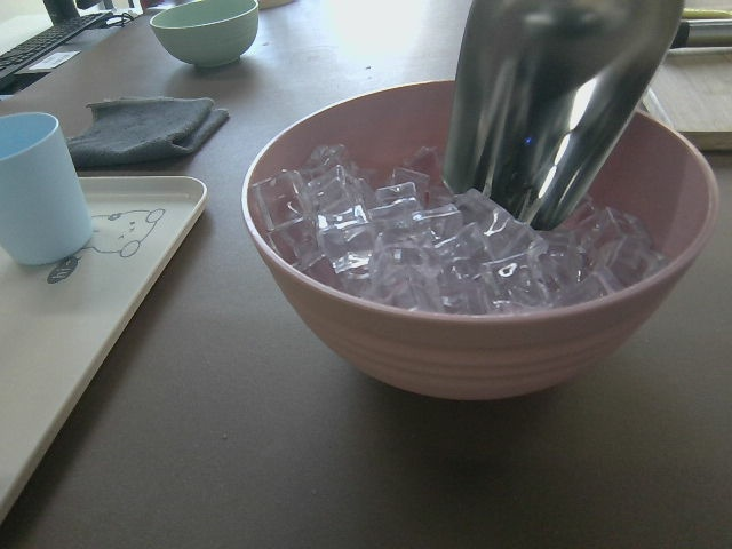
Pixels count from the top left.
The camera is separated from the spot at (169, 230) by 15.4in.
Between the spot at (324, 206) and the spot at (127, 499), the distance is 6.4in.
The spot at (324, 206) has a depth from the camera of 10.6in.
The spot at (169, 230) and the spot at (599, 230) are 11.4in apart.
